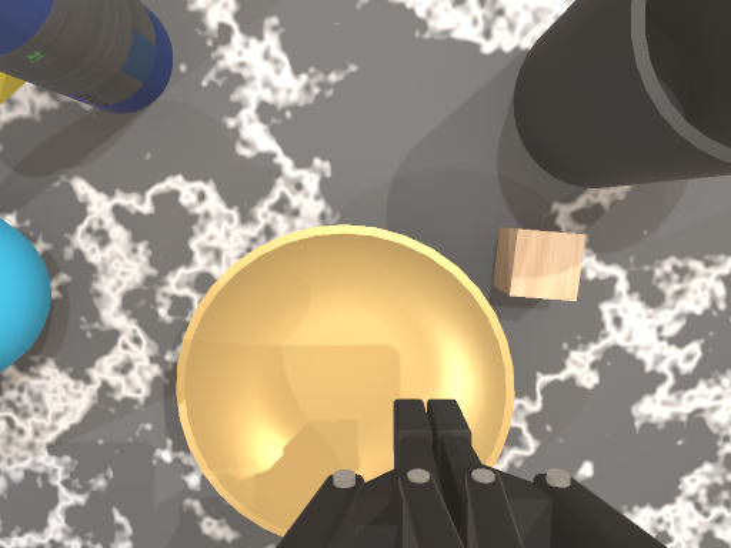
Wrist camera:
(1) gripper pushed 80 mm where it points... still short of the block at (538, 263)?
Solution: No.
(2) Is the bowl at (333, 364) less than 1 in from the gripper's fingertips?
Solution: No.
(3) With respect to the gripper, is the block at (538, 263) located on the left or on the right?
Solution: Right.
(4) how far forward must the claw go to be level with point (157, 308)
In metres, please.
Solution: 0.057 m.
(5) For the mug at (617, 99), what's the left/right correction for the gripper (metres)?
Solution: 0.043 m right.
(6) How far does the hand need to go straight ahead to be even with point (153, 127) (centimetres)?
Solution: 5.6 cm.
